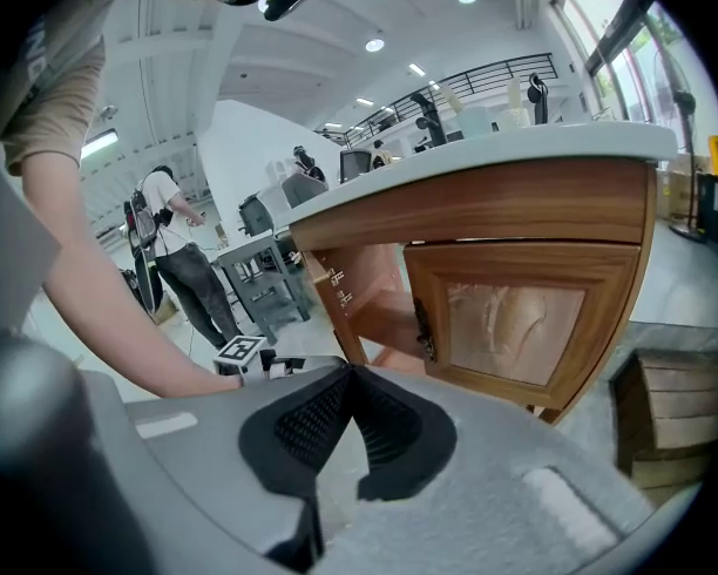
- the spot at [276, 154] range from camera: 287 cm
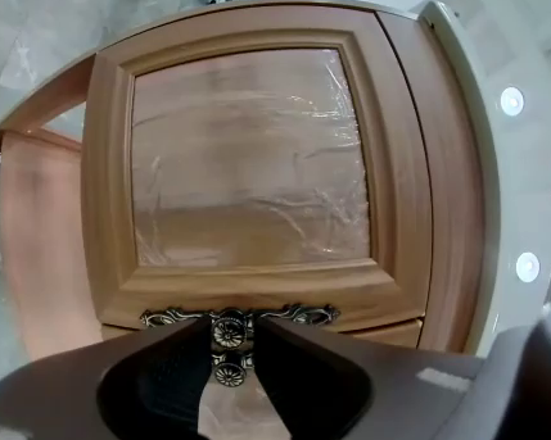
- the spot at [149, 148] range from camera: 12 cm
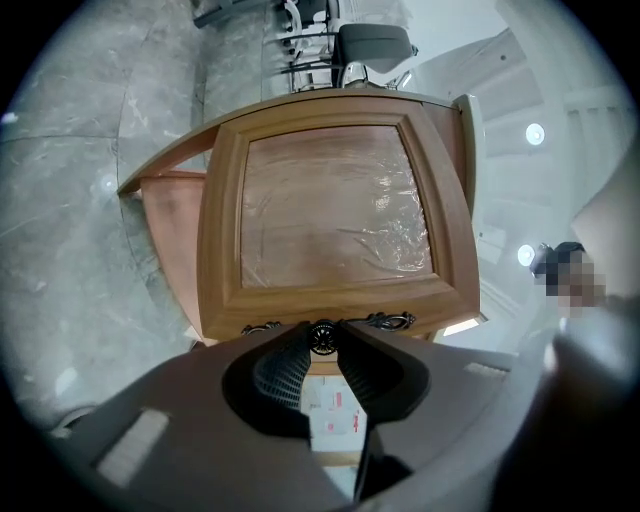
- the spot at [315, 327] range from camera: 10 cm
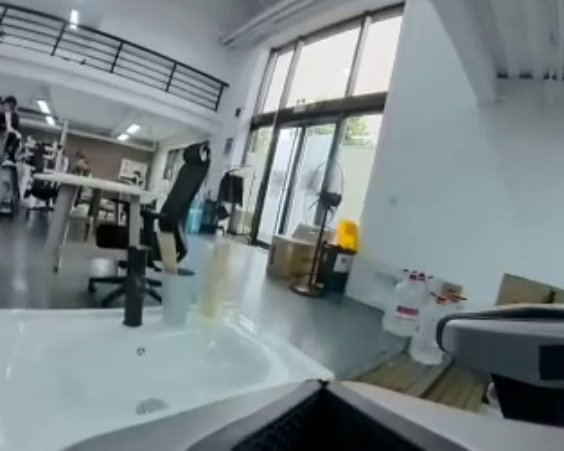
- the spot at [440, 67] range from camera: 262 cm
